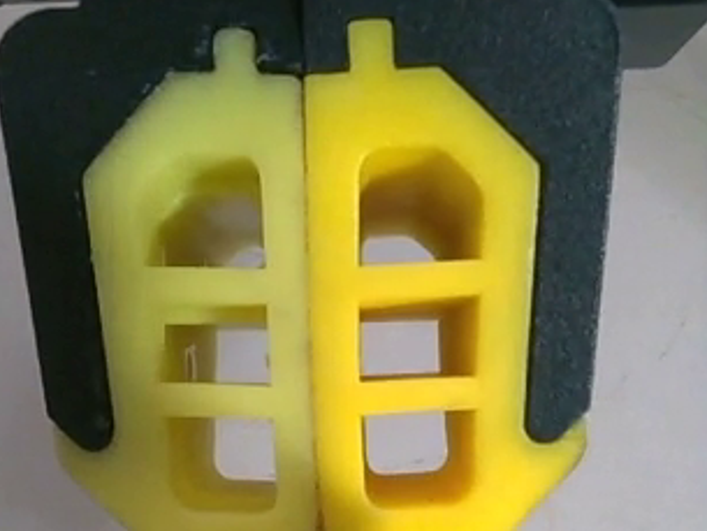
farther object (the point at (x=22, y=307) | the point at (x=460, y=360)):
The point at (x=22, y=307).
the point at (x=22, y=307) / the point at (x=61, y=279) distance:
398 mm.
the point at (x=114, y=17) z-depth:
76 mm.
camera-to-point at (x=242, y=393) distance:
82 mm.
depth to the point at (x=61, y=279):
80 mm.
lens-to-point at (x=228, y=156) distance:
78 mm.
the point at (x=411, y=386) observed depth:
82 mm.
